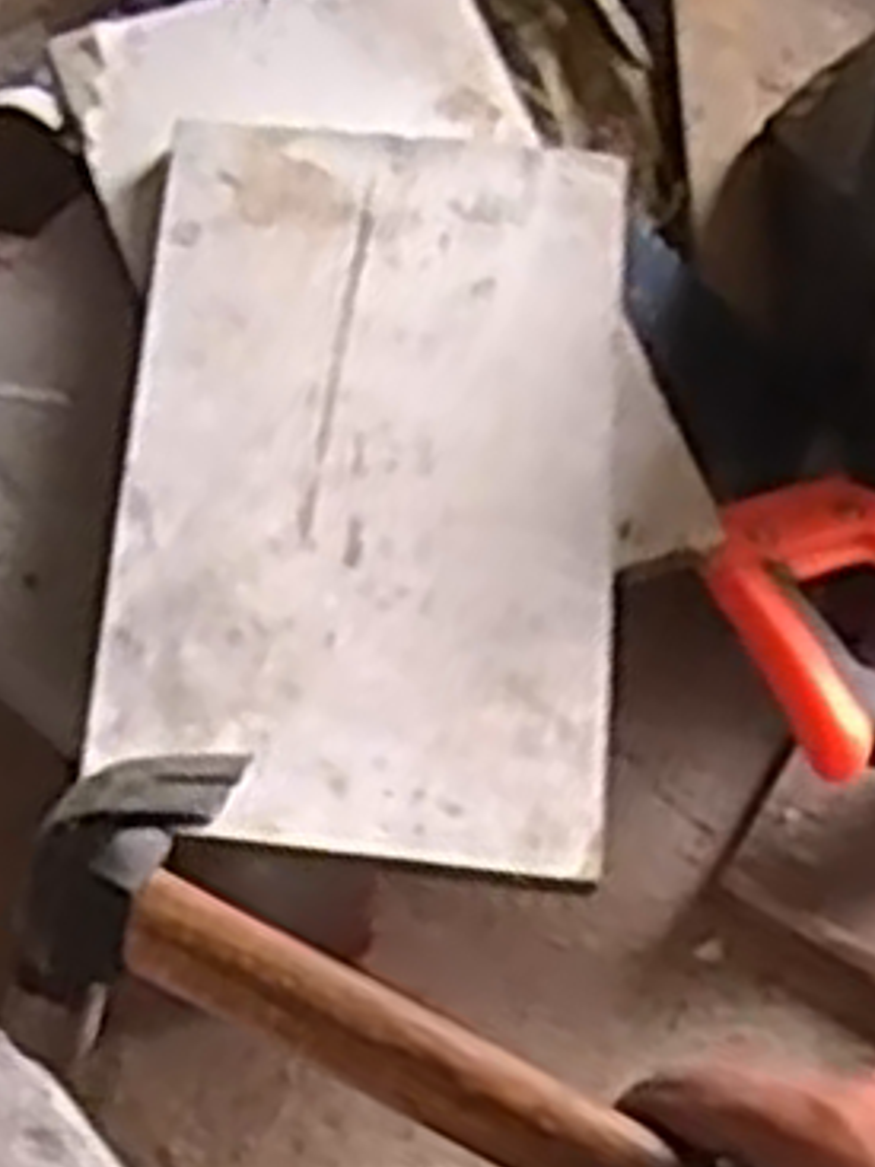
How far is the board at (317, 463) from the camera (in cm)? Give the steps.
Endpoints: (350, 136), (355, 861)
Real size ≈ 22.2 cm
Size in pixels = √((355 − 350)² + (861 − 136)²) = 725 px
Focal length ≈ 2200 px
Depth = focal length × real size ÷ size in pixels = 2200 × 22.2 ÷ 725 = 67.4 cm
